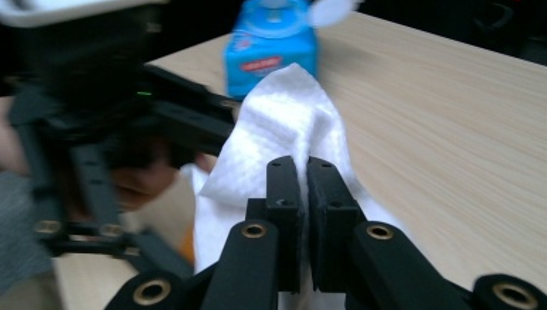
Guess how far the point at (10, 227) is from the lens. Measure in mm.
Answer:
Roughly 1082mm.
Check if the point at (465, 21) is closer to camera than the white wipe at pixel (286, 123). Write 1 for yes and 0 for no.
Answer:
0
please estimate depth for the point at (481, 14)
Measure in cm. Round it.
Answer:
It's 140cm away.
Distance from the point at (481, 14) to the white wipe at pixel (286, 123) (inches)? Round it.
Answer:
The distance is about 67in.
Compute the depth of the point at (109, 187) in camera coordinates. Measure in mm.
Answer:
Depth: 129mm.
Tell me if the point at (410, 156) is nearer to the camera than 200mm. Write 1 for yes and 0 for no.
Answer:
0
